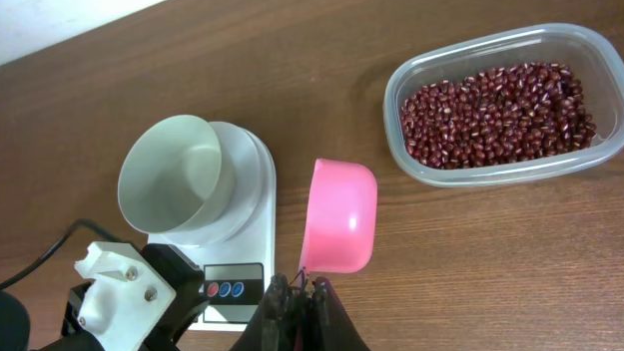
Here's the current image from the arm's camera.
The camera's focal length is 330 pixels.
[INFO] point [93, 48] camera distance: 22.6 in
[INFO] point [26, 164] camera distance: 20.6 in
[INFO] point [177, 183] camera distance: 13.8 in
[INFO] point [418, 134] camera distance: 10.9 in
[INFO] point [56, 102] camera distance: 21.9 in
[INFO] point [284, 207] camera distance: 13.7 in
